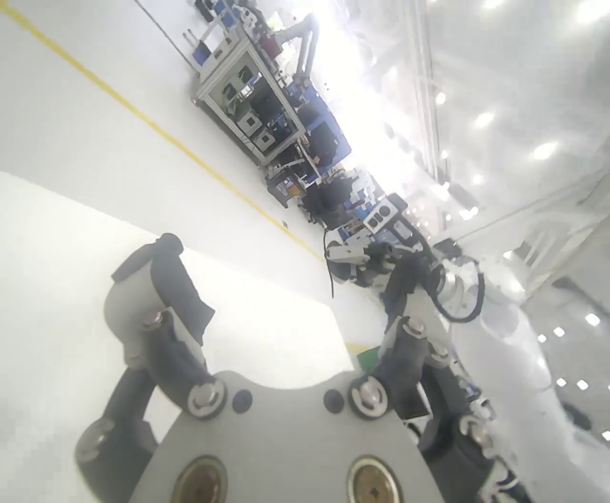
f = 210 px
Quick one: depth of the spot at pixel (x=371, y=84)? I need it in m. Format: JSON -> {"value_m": 5.5}
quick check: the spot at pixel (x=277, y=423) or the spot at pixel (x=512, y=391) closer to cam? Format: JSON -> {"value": "spot at pixel (x=277, y=423)"}
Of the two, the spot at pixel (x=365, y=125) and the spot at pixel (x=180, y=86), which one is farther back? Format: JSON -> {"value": "spot at pixel (x=365, y=125)"}
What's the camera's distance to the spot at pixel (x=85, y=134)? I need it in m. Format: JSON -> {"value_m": 1.2}
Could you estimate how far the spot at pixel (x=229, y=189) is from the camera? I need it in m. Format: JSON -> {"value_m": 2.3}
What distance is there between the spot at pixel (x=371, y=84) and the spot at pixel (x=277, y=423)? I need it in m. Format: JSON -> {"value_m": 7.2}
